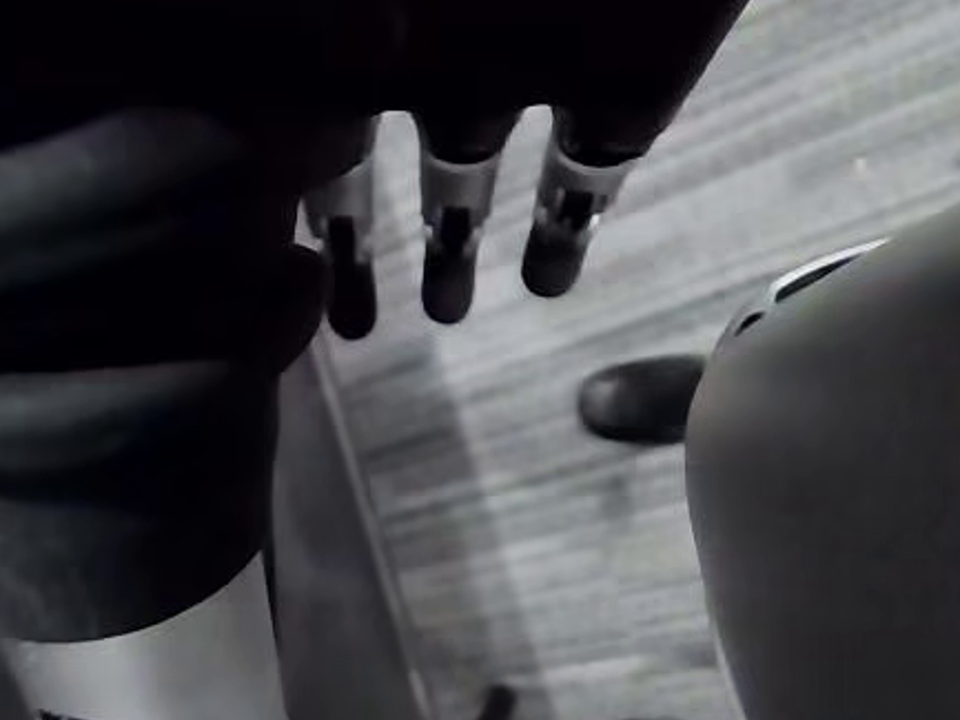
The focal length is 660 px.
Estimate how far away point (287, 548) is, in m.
0.332
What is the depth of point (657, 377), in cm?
55.0
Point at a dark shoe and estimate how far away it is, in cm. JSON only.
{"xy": [635, 402], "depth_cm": 55.1}
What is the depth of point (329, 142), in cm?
6.3
